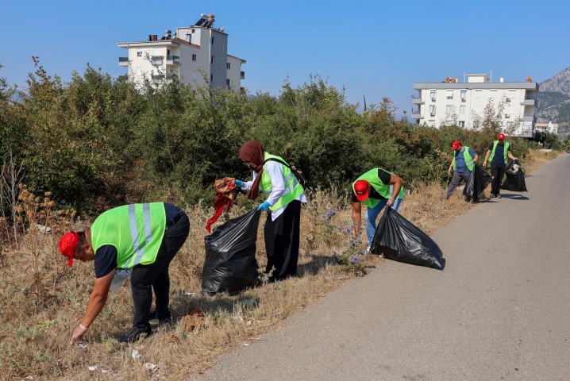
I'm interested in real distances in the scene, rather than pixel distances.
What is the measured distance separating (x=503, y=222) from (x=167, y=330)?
780cm

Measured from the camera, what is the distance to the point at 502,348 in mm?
4188

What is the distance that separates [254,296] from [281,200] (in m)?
1.07

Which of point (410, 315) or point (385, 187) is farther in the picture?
point (385, 187)

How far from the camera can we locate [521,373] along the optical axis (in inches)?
148

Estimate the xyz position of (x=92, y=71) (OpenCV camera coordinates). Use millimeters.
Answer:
(-7106, -4410, 19109)

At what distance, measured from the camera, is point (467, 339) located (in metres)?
4.35

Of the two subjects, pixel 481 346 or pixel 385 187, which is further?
pixel 385 187

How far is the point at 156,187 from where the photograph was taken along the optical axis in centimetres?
1063

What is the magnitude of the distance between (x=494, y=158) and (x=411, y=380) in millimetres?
11415

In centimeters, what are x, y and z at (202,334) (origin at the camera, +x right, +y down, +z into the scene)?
(-67, 117, 420)

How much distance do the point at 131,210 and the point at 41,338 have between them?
1.24m

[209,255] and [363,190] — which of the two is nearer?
[209,255]

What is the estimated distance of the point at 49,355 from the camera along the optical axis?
3721 mm

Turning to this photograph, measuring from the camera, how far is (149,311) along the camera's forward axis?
420 centimetres

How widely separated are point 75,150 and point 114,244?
645 centimetres

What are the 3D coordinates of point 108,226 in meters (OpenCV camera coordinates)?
(-1.29, 0.26, 3.78)

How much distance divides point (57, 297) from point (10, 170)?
430cm

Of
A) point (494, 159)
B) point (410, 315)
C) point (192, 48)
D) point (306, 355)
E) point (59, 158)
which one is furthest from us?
point (192, 48)

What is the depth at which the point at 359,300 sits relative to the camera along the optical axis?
530 cm

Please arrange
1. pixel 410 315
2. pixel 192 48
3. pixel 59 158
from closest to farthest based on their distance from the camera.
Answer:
pixel 410 315 < pixel 59 158 < pixel 192 48

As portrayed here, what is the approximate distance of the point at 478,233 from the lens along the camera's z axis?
8906 mm

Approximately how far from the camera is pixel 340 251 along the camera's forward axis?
7117 mm
